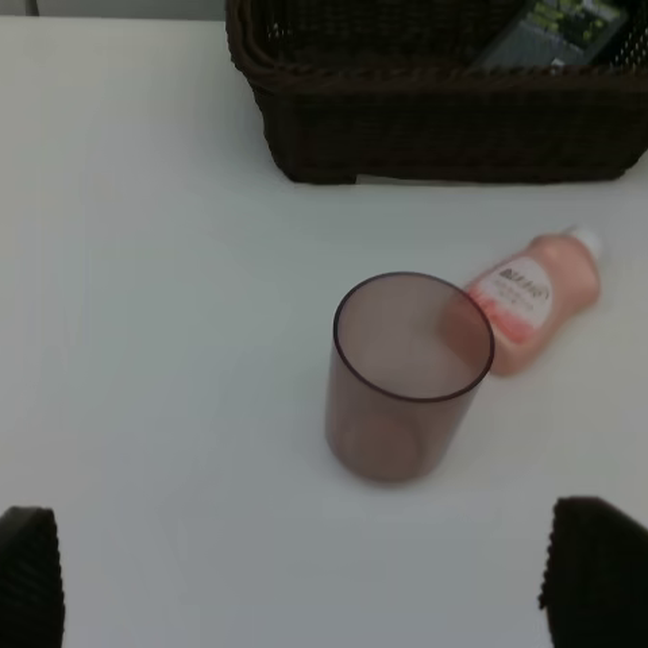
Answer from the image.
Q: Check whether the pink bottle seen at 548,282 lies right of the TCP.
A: yep
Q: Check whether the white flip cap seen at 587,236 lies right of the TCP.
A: yep
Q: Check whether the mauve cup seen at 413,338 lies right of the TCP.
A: yep
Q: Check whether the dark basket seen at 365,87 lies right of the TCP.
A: yep
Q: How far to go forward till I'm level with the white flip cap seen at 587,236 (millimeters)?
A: Roughly 353 millimeters ahead of the tips.
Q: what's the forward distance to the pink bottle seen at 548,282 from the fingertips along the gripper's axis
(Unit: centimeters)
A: 31.3 centimeters along the approach axis.
